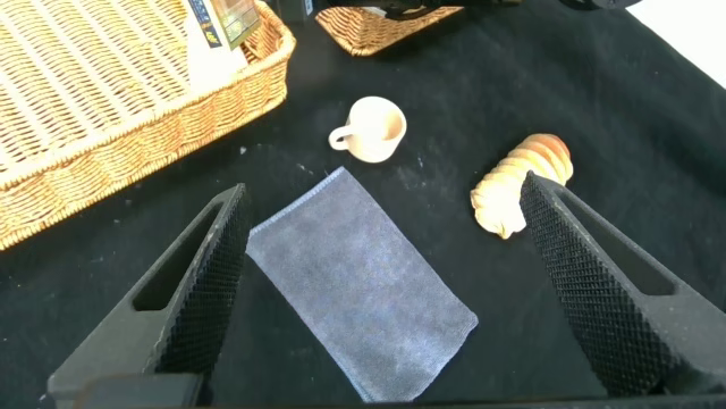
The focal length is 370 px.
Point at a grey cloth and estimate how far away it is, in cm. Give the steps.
Pixel: (377, 306)
Endpoints: (296, 201), (435, 377)
Size in pixels = sqrt((435 - 296)^2 + (377 - 201)^2) = 224 px
Real size: about 17.9 cm
Distance = focal length * real size / size in pixels = 370 * 17.9 / 224 = 29.6 cm
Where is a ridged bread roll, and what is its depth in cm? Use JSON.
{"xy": [540, 155], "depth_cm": 38.2}
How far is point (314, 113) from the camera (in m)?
0.371
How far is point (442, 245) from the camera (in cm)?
34.1
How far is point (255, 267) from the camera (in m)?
0.291
